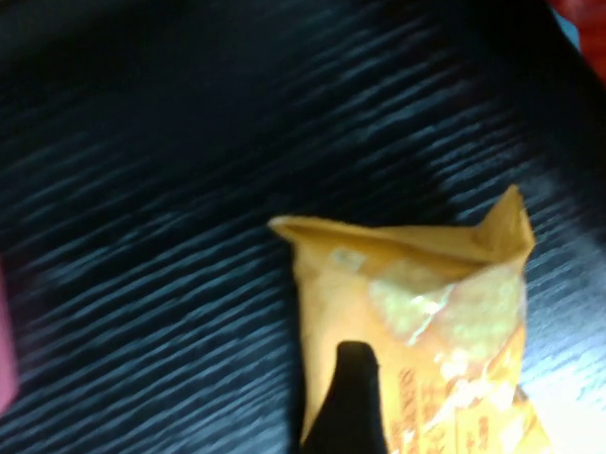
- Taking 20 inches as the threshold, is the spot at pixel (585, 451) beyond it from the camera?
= No.
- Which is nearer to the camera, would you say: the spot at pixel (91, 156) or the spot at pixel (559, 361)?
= spot at pixel (91, 156)
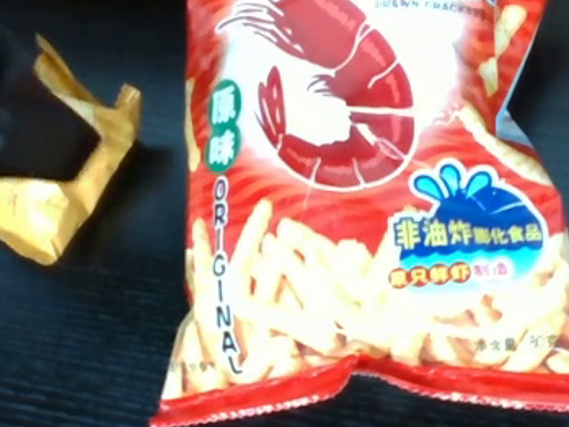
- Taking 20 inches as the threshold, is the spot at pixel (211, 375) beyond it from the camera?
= No.
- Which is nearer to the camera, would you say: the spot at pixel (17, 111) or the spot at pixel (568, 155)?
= spot at pixel (17, 111)
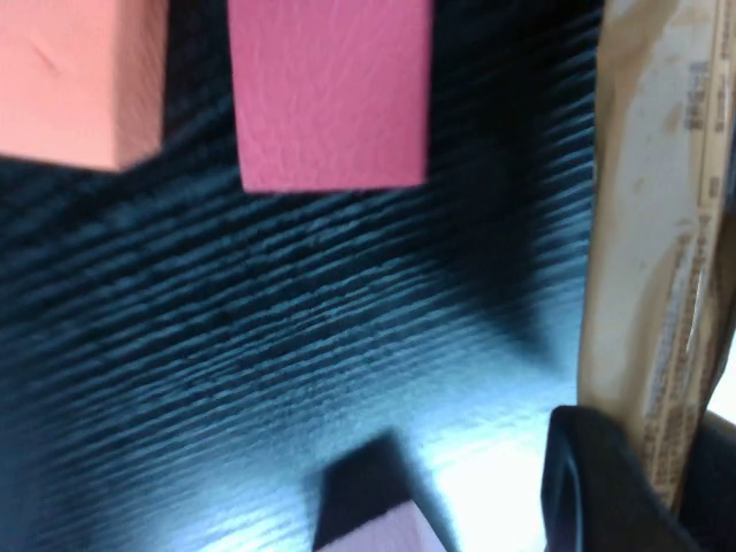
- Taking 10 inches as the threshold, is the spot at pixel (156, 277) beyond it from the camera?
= No.
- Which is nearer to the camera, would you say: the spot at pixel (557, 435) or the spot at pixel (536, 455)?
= spot at pixel (557, 435)
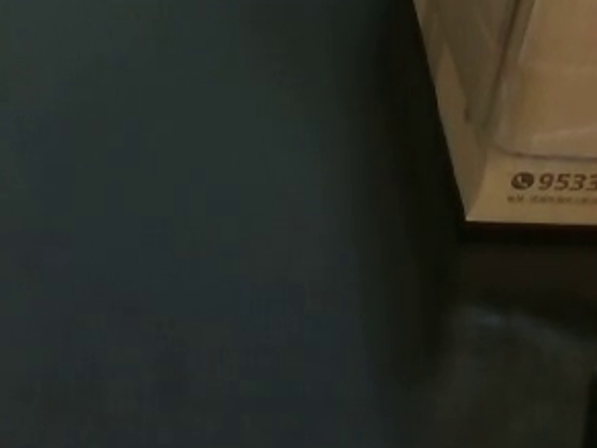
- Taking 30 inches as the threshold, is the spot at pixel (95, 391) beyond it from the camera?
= No.
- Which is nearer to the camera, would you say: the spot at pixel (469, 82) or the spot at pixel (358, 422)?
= spot at pixel (358, 422)
